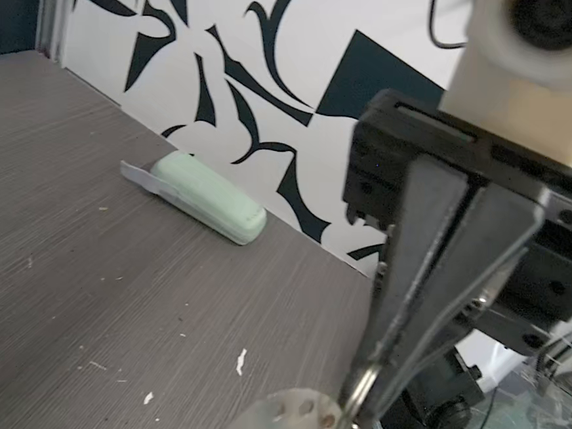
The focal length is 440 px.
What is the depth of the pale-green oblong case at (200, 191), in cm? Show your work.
Physical size ≈ 17.7 cm
Endpoints: (153, 164), (263, 228)
Size in the image = √((263 − 153)² + (228 − 164)²) = 127 px
Distance from the camera = focal length × physical size ÷ size in the image = 440 × 17.7 ÷ 127 = 61.3 cm
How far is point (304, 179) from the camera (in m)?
0.777
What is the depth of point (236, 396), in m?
0.476
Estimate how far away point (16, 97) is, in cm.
64.6
